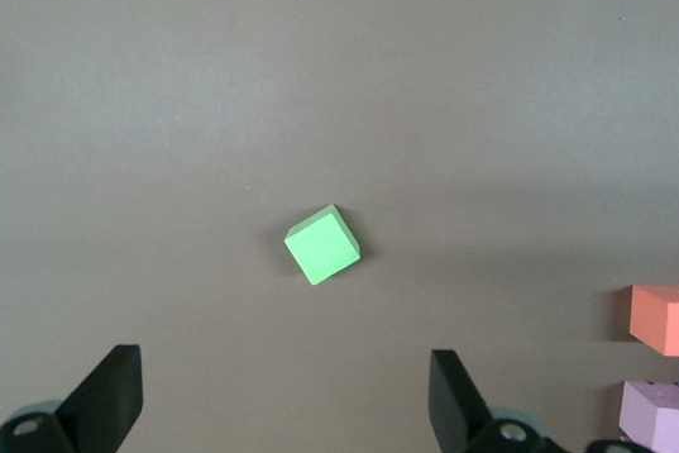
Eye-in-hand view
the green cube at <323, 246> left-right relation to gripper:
right
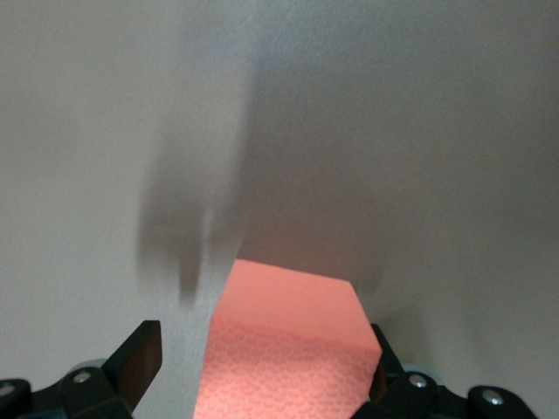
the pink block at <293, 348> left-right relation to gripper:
right
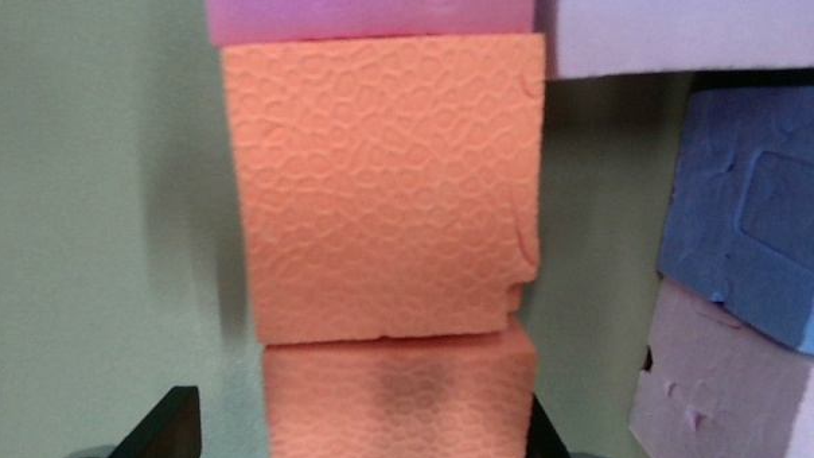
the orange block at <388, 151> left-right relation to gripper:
right
